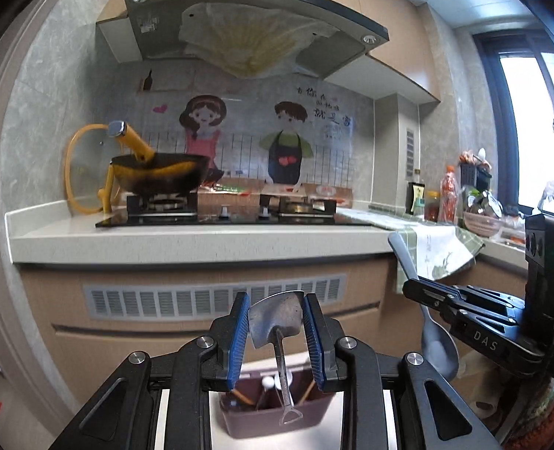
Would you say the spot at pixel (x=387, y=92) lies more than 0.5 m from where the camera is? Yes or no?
yes

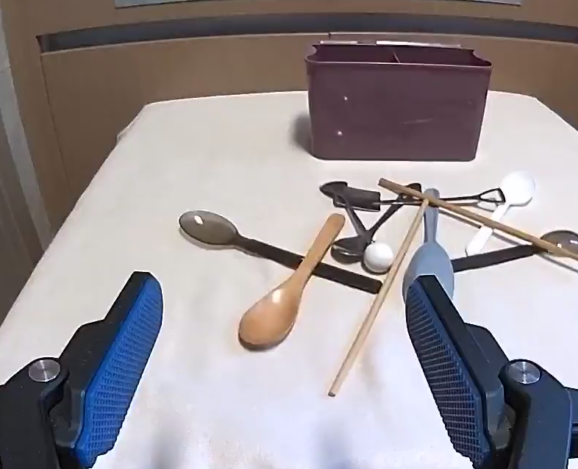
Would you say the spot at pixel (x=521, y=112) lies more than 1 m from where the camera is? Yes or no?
no

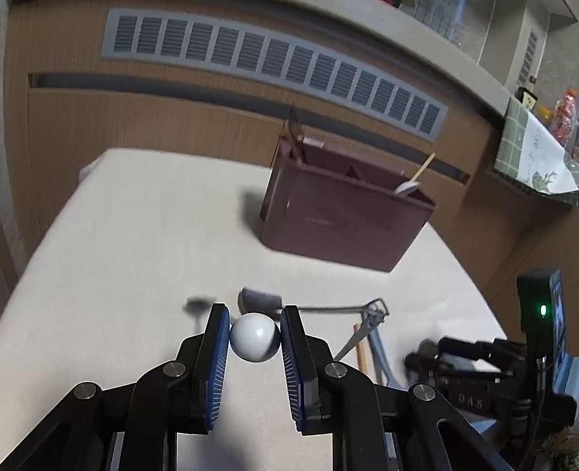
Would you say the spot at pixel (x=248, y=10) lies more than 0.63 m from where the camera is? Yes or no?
no

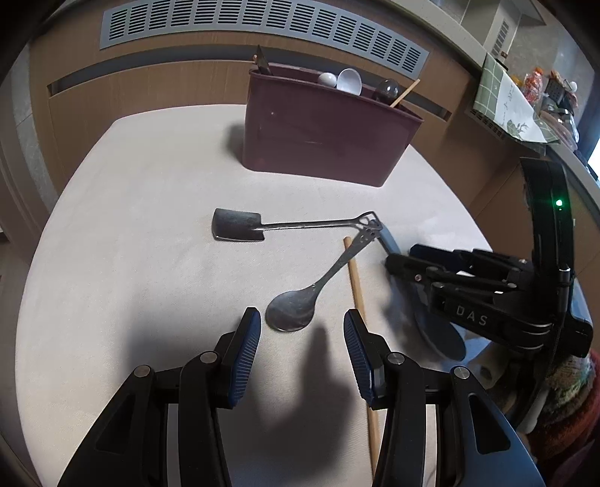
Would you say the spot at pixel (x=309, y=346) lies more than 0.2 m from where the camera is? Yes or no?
no

